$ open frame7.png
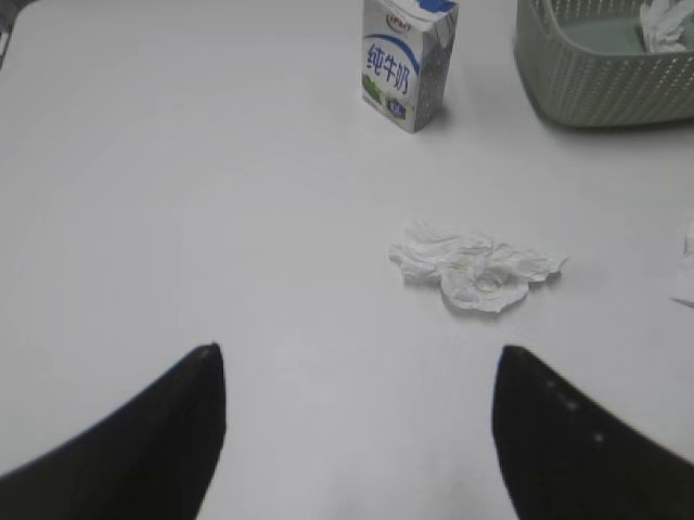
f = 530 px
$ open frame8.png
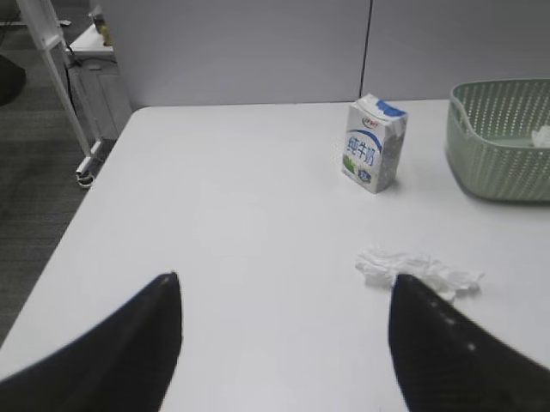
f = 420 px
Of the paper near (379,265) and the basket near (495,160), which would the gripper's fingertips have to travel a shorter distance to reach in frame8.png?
The paper
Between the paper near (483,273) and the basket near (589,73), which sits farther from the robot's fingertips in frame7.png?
The basket
